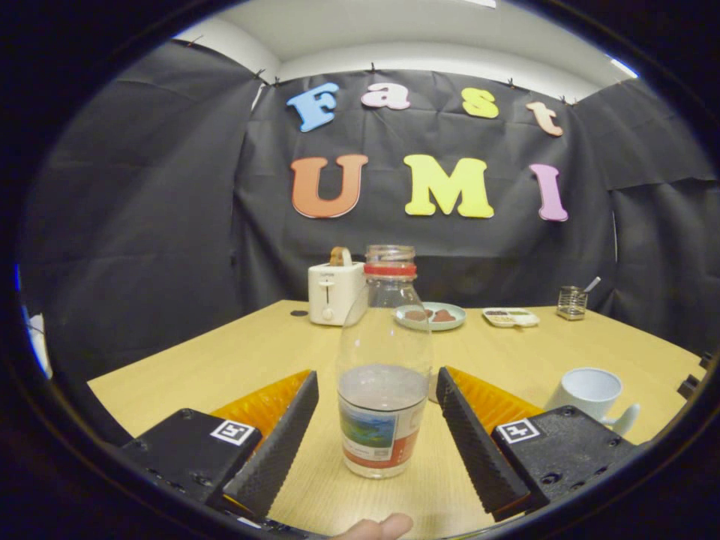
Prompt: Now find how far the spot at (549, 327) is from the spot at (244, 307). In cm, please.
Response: I get 115.1 cm.

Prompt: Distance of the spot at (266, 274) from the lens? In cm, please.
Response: The camera is 100.6 cm from the spot at (266, 274).

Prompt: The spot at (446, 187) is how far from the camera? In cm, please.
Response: I'd estimate 87.2 cm.

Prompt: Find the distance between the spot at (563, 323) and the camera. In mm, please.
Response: It's roughly 478 mm from the lens.

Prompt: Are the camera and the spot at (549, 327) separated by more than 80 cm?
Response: nope

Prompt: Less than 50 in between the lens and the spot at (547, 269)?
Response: yep

